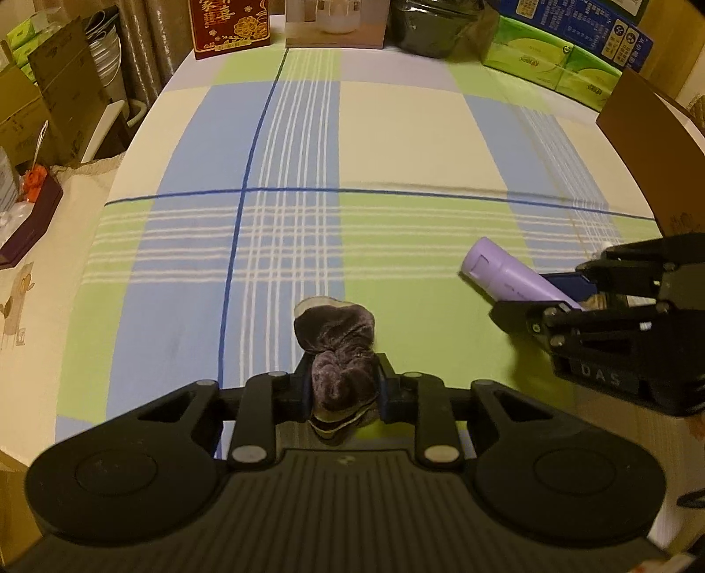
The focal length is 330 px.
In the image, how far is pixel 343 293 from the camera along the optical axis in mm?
201

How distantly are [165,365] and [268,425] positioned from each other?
0.131 metres

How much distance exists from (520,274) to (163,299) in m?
0.224

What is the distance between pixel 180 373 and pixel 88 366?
7.2cm

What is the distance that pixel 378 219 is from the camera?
0.757 feet

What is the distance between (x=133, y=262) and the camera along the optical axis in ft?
0.652

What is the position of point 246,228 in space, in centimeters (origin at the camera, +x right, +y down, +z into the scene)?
(-6.9, -3.7, 21.9)

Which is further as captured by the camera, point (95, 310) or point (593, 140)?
point (593, 140)

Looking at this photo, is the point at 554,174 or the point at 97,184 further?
the point at 97,184

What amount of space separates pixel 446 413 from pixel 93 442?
0.086 metres

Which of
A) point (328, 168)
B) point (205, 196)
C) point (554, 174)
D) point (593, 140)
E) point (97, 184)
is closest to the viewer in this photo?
point (205, 196)

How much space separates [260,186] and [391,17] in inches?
13.24

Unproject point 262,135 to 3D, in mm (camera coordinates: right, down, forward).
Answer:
(-74, -130, 265)

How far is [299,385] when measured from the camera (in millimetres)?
109

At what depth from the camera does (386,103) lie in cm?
30.4

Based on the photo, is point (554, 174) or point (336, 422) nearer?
point (336, 422)

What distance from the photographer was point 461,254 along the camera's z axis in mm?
222

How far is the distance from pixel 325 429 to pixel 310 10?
44.7 cm

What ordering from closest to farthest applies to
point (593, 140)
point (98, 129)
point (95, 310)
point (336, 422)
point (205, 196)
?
point (336, 422), point (95, 310), point (205, 196), point (593, 140), point (98, 129)

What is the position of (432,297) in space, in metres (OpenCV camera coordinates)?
(0.055, 0.010, 0.204)

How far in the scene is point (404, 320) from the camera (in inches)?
7.68

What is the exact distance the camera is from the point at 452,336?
19.2cm

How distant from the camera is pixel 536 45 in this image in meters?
0.329
